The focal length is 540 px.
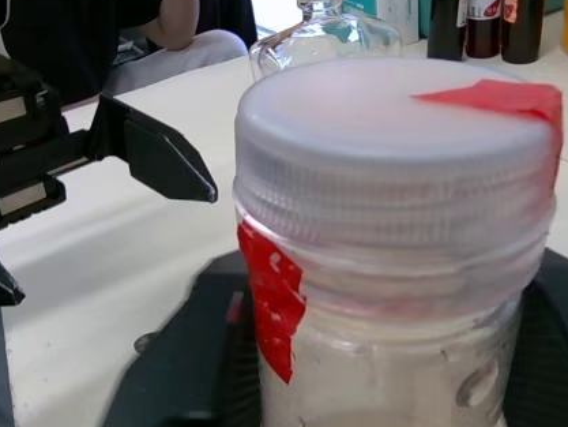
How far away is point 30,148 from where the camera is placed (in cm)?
19.6

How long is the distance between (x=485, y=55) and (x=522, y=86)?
549mm

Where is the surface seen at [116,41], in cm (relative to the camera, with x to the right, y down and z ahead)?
(-30.2, -31.1, 99.2)

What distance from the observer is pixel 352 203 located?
5.4 cm

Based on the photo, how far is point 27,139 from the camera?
7.65 inches

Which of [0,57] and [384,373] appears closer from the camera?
[384,373]

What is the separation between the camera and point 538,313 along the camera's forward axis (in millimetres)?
65

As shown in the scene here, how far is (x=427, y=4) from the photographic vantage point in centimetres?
59.5

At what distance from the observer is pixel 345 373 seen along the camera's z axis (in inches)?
2.57

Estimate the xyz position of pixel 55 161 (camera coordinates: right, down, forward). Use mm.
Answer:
(-85, -19, 206)

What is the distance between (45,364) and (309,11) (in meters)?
0.253

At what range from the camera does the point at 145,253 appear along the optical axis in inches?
14.55

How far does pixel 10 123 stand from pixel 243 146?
155 mm

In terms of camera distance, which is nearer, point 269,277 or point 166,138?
point 269,277

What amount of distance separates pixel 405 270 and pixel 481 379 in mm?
24

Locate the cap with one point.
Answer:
(397, 138)

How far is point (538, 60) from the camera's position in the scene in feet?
1.776
